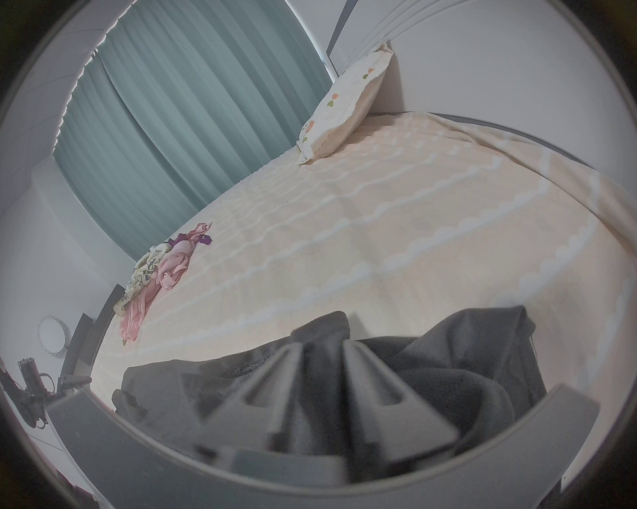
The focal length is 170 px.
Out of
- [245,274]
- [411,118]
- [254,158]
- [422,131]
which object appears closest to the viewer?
[245,274]

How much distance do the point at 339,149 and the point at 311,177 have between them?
169mm

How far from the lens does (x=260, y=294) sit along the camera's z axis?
0.624 feet

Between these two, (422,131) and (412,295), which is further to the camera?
(422,131)

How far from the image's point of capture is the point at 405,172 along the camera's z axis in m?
0.230

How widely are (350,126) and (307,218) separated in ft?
1.174

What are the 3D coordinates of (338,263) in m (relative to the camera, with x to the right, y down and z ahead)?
(0.021, 0.008, 0.168)

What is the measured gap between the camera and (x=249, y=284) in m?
0.214

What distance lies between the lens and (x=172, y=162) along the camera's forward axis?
1.145 m

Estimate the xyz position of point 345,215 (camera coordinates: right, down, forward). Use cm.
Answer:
(3.5, -5.0, 21.6)

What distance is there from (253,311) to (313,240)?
0.354ft

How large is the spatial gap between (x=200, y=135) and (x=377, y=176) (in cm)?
159.7

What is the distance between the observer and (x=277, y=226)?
11.10 inches

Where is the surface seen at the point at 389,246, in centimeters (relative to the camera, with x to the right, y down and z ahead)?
(6.7, -0.8, 15.6)

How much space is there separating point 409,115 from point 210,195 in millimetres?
1676

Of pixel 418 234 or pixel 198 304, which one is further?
pixel 198 304

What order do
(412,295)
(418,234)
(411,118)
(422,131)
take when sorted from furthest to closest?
(411,118), (422,131), (418,234), (412,295)

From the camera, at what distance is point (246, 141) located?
46.96 inches

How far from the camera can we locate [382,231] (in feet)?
0.564

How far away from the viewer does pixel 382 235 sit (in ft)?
0.553

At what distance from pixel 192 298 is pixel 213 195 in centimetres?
153.5

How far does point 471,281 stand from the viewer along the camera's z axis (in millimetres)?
98

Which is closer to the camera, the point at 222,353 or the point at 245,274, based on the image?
the point at 222,353
